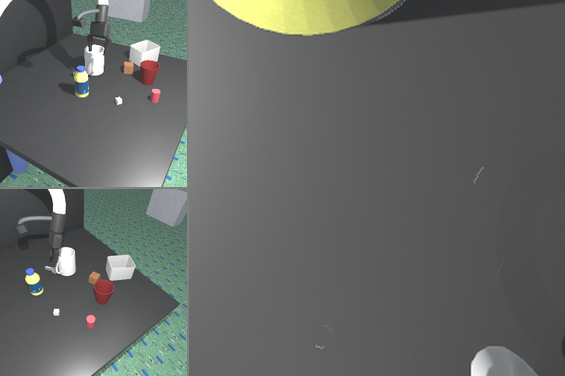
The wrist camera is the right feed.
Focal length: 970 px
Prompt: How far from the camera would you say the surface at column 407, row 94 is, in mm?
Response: Around 275 millimeters.

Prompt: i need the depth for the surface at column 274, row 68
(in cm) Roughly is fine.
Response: Around 27 centimeters.

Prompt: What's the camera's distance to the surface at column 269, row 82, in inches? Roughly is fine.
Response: Around 11 inches.

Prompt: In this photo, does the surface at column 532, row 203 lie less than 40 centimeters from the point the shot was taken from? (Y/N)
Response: Y.

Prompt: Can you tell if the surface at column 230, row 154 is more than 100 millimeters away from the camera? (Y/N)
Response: Y.

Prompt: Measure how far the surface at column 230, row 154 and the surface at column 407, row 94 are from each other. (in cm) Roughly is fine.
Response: Around 5 centimeters.

